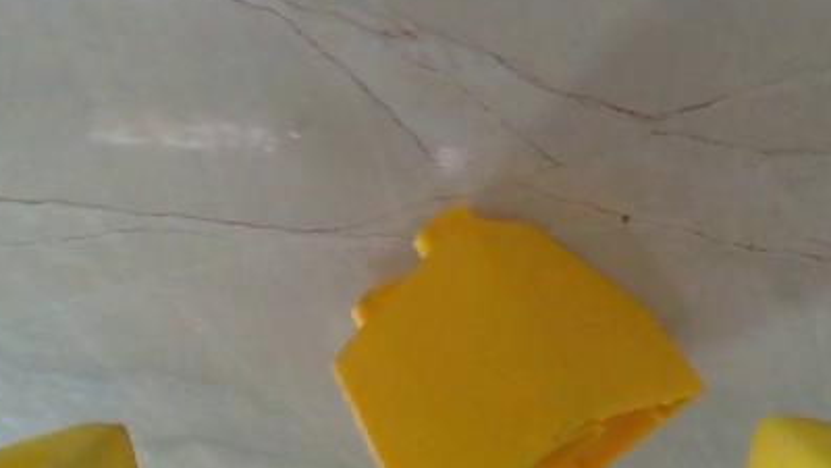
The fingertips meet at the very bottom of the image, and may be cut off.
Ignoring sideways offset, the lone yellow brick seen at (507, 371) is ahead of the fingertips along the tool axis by 8 mm.
